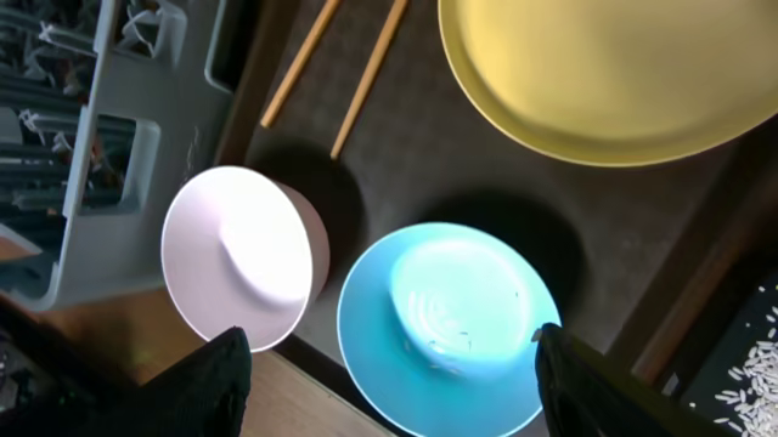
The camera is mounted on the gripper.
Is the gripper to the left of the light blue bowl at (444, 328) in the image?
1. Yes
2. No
1
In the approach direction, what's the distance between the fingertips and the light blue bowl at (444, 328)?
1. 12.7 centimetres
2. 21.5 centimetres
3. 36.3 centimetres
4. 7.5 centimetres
1
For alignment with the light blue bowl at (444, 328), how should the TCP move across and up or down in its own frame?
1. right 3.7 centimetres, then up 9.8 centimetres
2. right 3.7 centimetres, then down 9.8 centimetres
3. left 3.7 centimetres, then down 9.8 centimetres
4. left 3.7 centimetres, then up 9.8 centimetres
2
